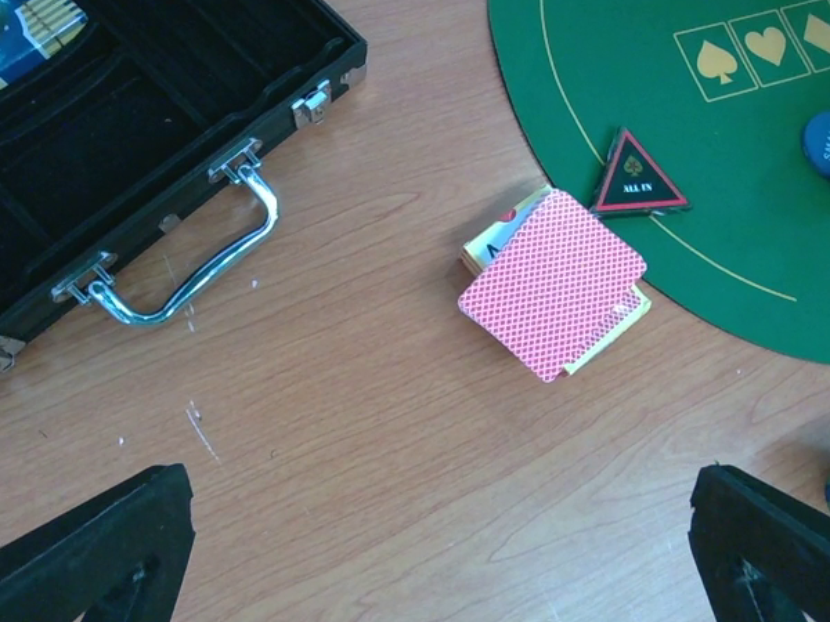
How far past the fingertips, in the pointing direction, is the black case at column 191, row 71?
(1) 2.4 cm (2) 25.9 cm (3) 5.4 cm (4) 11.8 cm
(2)
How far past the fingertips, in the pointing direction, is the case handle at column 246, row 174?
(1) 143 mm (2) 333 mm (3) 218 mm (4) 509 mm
(3)
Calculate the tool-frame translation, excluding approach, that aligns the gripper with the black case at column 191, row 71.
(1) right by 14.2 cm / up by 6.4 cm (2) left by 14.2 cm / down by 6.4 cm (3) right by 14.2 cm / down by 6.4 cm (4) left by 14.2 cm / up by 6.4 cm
(4)
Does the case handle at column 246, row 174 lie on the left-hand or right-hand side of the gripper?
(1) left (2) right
(1)
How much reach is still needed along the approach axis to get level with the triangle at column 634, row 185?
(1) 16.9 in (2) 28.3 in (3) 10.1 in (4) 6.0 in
(3)
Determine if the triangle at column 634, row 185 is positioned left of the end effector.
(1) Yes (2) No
(2)
